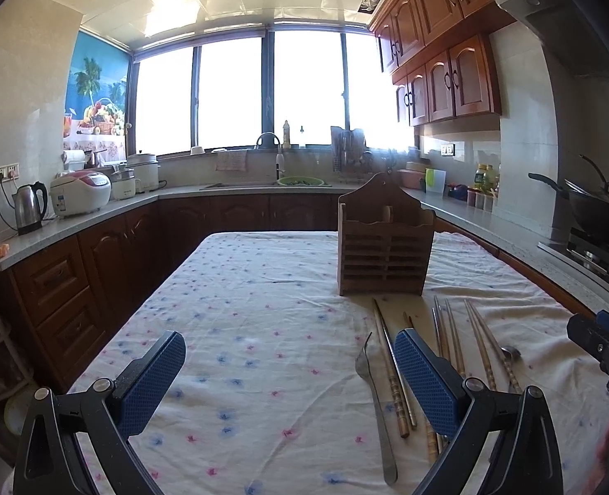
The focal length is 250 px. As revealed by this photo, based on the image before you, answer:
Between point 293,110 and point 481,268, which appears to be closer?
point 481,268

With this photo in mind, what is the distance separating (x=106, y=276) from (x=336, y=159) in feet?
5.150

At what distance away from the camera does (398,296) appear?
38.0cm

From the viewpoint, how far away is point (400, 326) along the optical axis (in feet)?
1.010

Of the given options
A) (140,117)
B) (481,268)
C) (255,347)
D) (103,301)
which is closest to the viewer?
(255,347)

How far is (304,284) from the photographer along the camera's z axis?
0.418 metres

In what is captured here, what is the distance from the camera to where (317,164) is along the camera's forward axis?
1885 millimetres

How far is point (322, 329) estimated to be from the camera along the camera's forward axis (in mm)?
302

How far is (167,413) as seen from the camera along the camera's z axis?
16.6 cm

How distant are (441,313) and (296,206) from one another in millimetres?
1191

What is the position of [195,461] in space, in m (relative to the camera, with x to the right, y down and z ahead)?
(-0.079, 0.161, 0.128)

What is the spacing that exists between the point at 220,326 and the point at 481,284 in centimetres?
46.9

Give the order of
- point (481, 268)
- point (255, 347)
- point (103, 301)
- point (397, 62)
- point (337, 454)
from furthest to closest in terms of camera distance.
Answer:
point (397, 62) > point (103, 301) > point (481, 268) > point (255, 347) > point (337, 454)

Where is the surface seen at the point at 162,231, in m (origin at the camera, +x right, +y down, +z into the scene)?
(-0.904, -0.112, 1.450)

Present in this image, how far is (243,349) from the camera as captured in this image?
0.861ft

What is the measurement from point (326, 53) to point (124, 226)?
2.084 m

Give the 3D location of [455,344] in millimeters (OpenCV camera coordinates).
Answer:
(190, 117, 262)

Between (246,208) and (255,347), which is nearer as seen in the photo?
(255,347)

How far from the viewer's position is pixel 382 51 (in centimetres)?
154.7

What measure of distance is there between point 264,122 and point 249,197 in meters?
0.923

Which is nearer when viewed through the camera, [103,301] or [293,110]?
[103,301]

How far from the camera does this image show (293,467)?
134 mm

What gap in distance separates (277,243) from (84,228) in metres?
0.841
